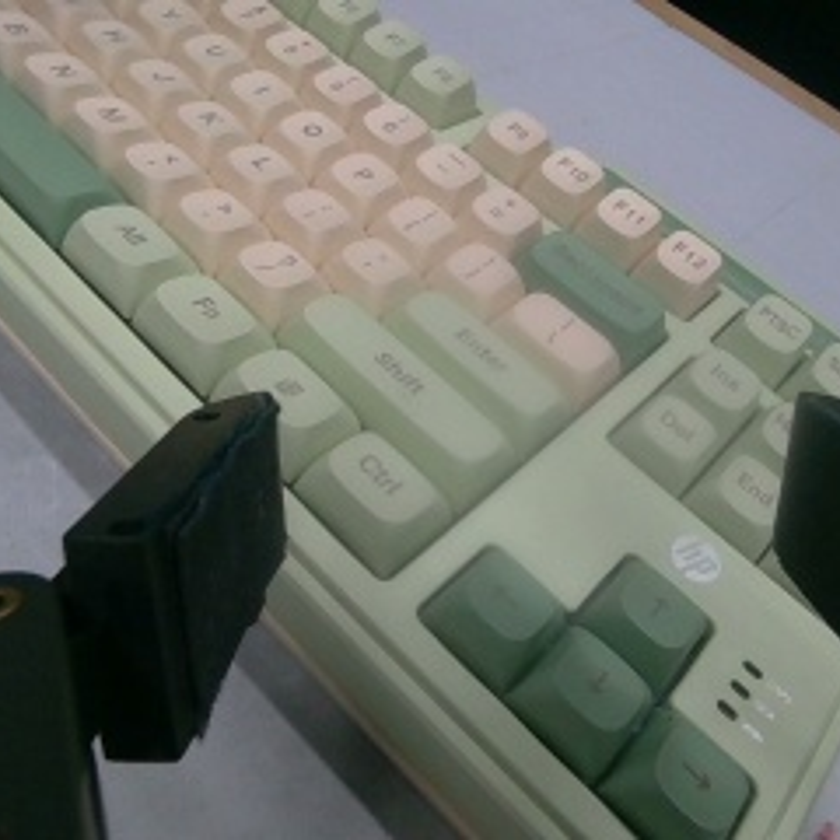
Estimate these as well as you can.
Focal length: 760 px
Going by the photo, to move the Ctrl key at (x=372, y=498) to where the keyboard at (x=229, y=194) is, would you go right or left? left
in the picture, is the keyboard at (x=229, y=194) down or up relative to the Ctrl key? up
Assess: is the Ctrl key narrow enough for a finger spread of 4 cm? yes
